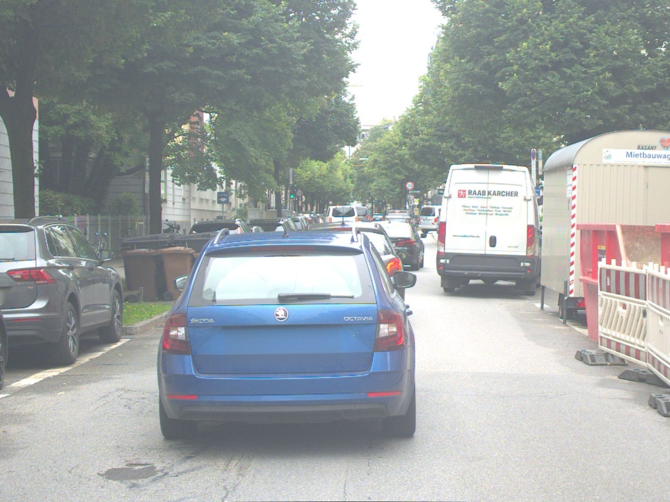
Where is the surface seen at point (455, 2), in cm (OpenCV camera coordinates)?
(308, -634, 3673)

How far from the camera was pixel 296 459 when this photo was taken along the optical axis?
9.10 m

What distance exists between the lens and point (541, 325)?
21.2m

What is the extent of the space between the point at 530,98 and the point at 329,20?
588 cm

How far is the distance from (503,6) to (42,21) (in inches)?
642

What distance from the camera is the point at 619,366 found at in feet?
49.8

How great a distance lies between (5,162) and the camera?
35893 millimetres

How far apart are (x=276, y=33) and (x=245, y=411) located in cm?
2223

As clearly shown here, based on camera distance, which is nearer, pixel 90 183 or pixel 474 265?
pixel 474 265

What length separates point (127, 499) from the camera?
801 centimetres

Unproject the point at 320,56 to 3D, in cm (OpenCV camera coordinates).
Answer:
(-33, -435, 3228)

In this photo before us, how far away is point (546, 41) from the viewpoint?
32840mm

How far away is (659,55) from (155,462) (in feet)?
104

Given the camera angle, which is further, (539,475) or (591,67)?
(591,67)

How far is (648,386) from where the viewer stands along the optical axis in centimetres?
1340

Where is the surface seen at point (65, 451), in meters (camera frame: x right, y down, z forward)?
(-1.81, 1.34, 9.66)

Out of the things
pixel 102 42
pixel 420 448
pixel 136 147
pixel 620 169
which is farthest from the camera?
pixel 136 147

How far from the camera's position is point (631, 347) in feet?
48.9

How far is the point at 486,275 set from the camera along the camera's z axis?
1200 inches

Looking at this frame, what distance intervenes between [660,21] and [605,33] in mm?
1409

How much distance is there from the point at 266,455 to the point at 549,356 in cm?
763

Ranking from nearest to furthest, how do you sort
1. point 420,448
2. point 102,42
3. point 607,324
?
1. point 420,448
2. point 607,324
3. point 102,42

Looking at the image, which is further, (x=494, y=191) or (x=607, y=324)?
(x=494, y=191)
